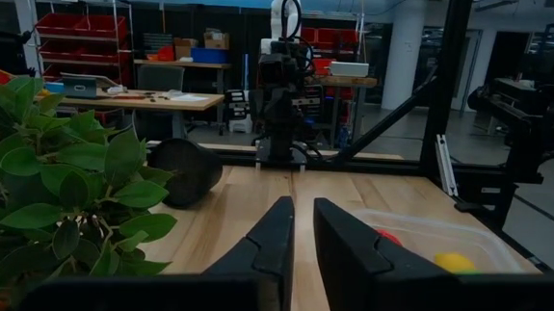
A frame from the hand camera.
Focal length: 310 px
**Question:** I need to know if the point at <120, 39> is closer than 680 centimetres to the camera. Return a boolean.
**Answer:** true

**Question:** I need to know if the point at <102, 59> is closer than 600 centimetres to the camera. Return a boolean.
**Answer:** true

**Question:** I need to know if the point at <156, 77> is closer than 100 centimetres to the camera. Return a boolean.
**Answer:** false

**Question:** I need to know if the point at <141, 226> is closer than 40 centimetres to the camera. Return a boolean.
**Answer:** true

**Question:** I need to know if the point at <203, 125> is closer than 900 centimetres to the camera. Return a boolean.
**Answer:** true

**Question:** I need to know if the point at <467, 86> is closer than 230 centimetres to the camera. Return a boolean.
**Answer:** false

